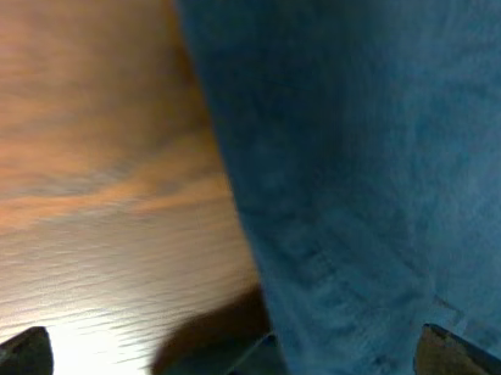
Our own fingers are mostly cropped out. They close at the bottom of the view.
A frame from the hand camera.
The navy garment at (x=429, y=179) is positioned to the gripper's right.
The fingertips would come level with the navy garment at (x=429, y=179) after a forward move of 11.2 cm.
